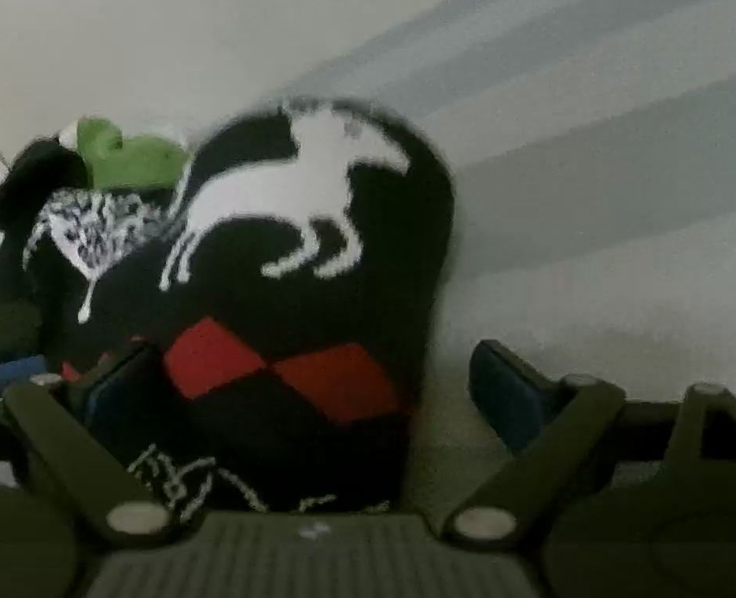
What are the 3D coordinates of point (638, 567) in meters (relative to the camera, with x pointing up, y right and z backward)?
(-0.029, 0.029, -0.053)

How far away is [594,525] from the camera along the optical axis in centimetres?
6.0

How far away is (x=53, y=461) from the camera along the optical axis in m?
0.067

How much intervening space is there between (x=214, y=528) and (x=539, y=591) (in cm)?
3.5

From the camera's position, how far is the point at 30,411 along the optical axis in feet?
0.251

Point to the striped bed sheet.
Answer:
[719, 147]

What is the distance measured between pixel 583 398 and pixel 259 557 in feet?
0.186

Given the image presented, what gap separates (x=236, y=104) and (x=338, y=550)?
0.550m

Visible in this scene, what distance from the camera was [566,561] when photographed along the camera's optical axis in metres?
0.055

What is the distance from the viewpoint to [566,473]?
0.069 metres

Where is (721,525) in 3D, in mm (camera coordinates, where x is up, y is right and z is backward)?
(-28, 42, -56)

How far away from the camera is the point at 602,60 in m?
0.222

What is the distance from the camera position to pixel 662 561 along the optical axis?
2.10 inches

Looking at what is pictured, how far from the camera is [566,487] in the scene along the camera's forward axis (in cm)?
6.8
